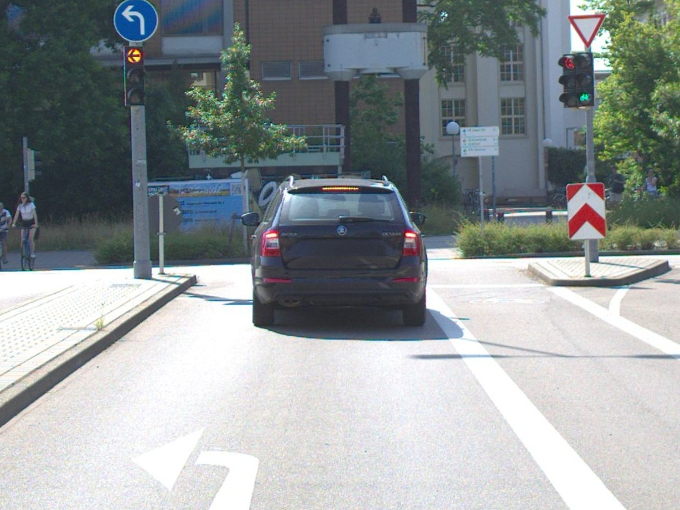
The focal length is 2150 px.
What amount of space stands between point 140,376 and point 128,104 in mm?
54601

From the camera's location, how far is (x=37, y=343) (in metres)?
17.5

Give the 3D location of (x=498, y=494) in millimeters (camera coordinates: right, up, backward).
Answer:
(751, -1128, -10183)

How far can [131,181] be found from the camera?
74507mm

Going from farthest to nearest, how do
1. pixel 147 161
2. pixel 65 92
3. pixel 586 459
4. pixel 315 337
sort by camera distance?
pixel 147 161 > pixel 65 92 > pixel 315 337 > pixel 586 459

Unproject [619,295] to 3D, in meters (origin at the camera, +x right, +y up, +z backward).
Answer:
(3.41, -0.49, -26.13)

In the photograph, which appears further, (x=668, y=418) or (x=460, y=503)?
(x=668, y=418)

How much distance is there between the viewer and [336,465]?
1110 centimetres

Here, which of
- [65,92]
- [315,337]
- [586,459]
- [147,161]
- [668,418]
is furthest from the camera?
[147,161]

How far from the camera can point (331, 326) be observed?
2091 centimetres

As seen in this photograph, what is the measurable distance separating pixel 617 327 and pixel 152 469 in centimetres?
1070

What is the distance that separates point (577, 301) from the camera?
2490 centimetres

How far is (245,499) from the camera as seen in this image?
10.1 m

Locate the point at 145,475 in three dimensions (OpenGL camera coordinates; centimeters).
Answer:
(-97, -109, -1076)

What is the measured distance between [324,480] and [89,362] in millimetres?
5928

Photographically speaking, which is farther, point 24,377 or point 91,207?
point 91,207

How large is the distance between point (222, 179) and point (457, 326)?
151 feet

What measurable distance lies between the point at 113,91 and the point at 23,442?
58.9 m

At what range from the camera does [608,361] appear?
1737 centimetres

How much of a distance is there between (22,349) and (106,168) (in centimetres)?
5839

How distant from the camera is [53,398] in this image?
46.6 ft

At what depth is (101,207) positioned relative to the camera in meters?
75.4

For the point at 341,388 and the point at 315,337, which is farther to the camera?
the point at 315,337
